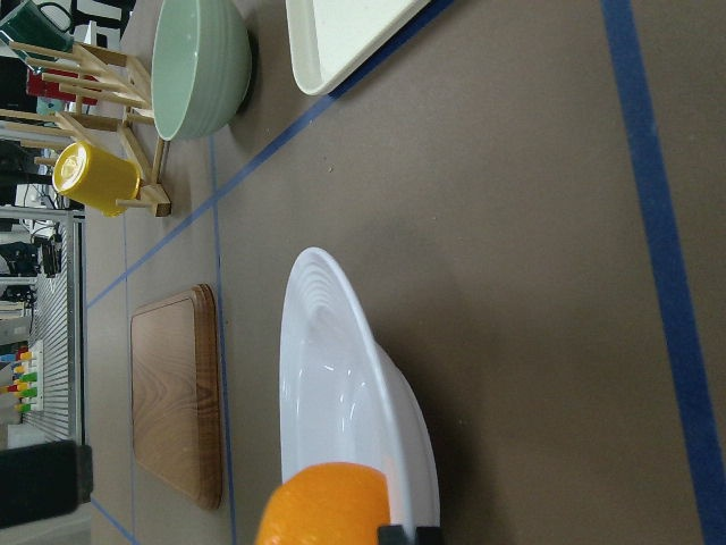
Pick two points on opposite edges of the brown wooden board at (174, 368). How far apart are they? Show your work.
Real size: about 20.2 cm
Edge pixels: (171, 296), (179, 489)
Size in pixels = sqrt((179 - 171)^2 + (489 - 296)^2) = 193 px
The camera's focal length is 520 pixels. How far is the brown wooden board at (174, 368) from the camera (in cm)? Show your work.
Distance from the camera = focal length * real size / size in pixels = 520 * 20.2 / 193 = 54.4 cm
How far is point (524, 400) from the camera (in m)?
0.210
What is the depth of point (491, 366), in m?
0.225
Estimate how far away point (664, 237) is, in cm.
17.1
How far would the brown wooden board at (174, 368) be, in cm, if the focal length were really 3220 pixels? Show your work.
Distance from the camera = focal length * real size / size in pixels = 3220 * 20.2 / 193 = 337.0 cm
